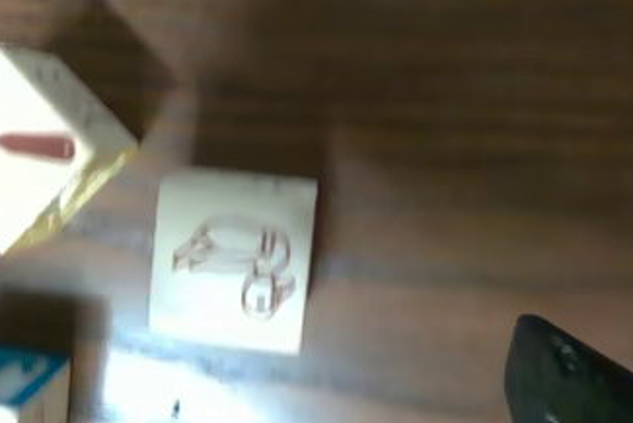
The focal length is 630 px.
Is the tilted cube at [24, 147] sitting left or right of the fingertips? left
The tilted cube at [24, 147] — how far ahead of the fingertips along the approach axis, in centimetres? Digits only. 4.3
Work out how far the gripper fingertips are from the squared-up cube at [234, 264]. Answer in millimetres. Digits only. 29
